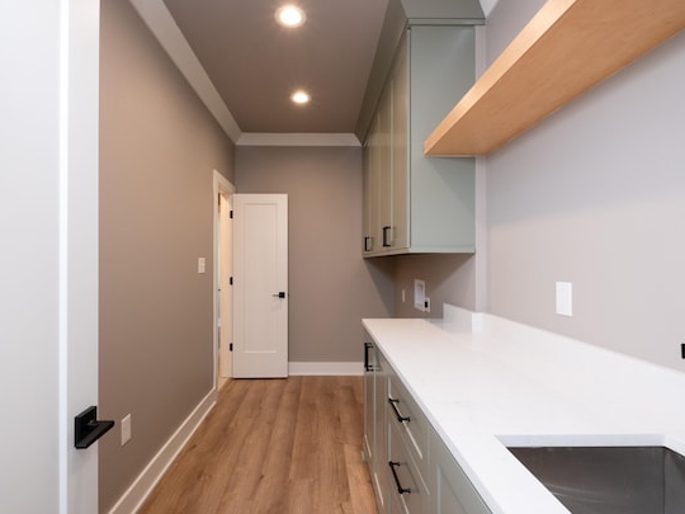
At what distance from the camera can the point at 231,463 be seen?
6.89 feet

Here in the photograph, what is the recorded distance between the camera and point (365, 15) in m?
1.94

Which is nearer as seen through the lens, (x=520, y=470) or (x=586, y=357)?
(x=520, y=470)

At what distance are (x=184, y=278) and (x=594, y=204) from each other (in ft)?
7.47

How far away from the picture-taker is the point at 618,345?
107 centimetres

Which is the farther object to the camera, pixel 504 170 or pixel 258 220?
pixel 258 220

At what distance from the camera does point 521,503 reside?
0.57 m

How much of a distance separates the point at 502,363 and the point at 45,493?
1.38 m

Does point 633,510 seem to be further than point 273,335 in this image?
No

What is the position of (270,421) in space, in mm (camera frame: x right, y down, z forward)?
(-573, 1298, 2670)

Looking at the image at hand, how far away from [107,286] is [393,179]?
162cm

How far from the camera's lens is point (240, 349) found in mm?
3609

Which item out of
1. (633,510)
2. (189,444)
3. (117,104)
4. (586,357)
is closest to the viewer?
(633,510)

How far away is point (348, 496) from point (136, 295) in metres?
1.55

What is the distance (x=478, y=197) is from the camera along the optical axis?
180 centimetres

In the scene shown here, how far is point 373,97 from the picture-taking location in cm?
262

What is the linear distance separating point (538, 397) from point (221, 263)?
3.35m

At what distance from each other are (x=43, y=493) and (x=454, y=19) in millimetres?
2251

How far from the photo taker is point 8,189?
52cm

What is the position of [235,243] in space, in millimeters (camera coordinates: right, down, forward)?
(-1160, -149, 3616)

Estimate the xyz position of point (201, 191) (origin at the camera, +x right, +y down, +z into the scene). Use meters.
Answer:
(-1.13, -0.52, 2.67)

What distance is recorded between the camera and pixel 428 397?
0.97 m

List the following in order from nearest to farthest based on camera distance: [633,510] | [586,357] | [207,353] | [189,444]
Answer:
[633,510], [586,357], [189,444], [207,353]
